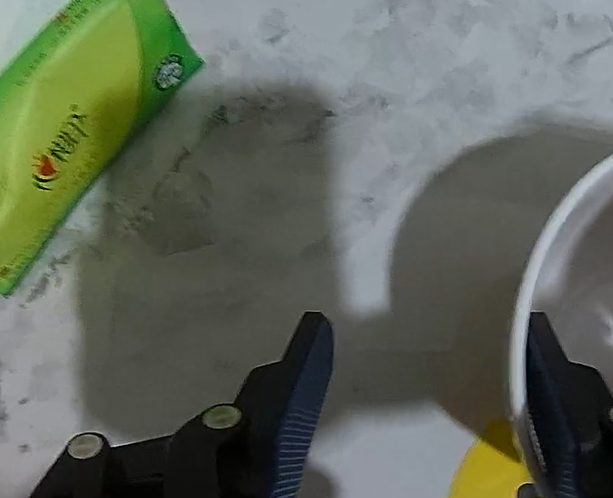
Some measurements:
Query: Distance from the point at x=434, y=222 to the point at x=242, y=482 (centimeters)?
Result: ~11.4 cm
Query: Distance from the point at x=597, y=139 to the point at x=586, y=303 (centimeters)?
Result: ~6.8 cm
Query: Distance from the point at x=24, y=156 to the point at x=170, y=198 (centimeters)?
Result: ~6.1 cm
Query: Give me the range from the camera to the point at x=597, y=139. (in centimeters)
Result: ~15.8 cm
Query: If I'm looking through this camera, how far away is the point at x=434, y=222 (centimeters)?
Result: ~16.1 cm
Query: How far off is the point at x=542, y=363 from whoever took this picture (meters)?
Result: ~0.082 m
